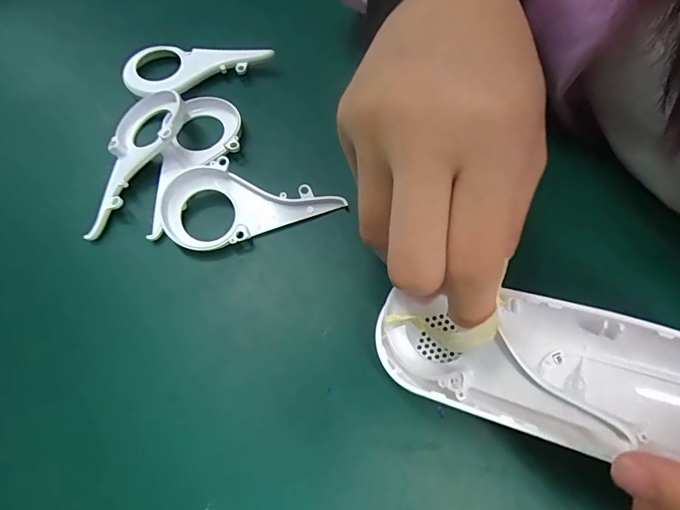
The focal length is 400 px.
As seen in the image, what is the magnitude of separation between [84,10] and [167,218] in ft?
1.052

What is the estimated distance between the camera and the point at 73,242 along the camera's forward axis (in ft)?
2.044

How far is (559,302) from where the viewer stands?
0.524 feet

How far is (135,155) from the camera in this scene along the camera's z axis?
9.19 inches

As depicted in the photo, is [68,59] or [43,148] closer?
[68,59]

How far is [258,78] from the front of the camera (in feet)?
0.872

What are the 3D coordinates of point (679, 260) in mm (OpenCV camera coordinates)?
(177, 3, 210)

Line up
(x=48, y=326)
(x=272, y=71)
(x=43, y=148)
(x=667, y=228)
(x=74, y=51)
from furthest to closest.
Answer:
(x=48, y=326) > (x=43, y=148) > (x=74, y=51) > (x=272, y=71) > (x=667, y=228)

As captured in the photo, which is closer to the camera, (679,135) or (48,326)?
(679,135)

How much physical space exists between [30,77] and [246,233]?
0.449 m

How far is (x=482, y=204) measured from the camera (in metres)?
0.118

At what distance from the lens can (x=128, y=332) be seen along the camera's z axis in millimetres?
672

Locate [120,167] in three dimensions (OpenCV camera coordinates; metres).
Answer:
(-0.127, -0.051, 0.234)

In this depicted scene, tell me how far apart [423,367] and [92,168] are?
588 mm

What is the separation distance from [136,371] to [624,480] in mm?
734

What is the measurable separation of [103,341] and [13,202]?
24.8cm

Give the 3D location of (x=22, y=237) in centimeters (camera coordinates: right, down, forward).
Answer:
(-45.3, -2.5, 57.5)

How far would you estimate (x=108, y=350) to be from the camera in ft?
2.181

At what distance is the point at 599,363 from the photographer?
0.163 metres

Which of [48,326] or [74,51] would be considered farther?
[48,326]

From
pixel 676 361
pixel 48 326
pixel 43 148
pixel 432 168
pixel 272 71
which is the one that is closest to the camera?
pixel 432 168

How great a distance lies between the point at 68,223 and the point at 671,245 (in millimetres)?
699

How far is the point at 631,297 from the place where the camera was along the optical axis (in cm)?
21.7
